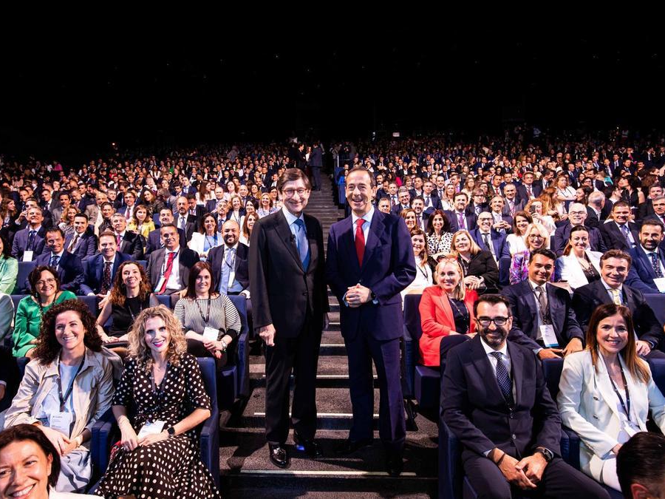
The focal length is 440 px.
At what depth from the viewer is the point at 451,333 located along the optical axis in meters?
2.55

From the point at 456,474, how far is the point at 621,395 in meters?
0.81

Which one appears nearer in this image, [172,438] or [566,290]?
[172,438]

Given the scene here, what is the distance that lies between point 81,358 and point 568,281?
3.08 meters

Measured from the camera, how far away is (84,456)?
1.78 meters

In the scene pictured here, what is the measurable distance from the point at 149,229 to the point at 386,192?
3.68 metres

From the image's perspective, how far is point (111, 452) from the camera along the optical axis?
1783mm

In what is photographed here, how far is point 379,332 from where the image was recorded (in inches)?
80.5

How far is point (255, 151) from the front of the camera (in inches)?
500

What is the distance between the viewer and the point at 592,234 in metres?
4.20

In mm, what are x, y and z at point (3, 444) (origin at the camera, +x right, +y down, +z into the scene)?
(-943, 560, 1183)

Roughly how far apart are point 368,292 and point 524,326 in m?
1.28

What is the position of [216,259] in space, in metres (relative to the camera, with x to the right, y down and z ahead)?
(-1.02, 0.09, 3.79)

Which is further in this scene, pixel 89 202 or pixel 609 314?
pixel 89 202

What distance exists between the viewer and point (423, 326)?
8.58 ft

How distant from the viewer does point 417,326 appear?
2.71 m

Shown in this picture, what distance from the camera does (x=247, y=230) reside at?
13.9ft

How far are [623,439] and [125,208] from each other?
227 inches

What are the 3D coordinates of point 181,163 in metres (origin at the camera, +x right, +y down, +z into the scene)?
(-3.64, -2.08, 10.31)

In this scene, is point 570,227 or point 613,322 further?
point 570,227

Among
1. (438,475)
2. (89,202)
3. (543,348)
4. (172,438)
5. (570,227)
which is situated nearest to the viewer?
(172,438)

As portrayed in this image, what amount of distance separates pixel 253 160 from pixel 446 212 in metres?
6.80

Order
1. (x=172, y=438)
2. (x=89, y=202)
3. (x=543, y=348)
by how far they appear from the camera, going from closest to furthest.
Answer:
(x=172, y=438), (x=543, y=348), (x=89, y=202)
